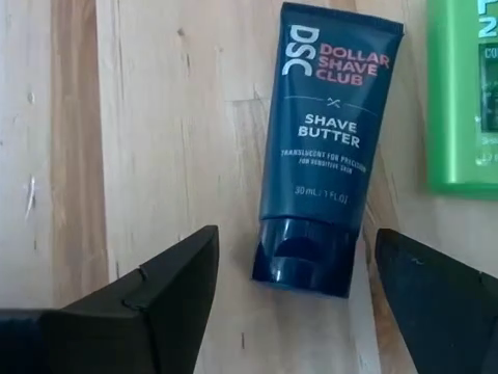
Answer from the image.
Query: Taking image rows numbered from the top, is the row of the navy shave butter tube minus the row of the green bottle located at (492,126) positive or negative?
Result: negative
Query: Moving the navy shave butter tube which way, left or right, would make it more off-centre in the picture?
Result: right
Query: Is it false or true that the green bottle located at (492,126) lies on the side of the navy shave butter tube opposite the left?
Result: true
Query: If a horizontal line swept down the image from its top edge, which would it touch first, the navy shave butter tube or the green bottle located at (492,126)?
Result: the navy shave butter tube
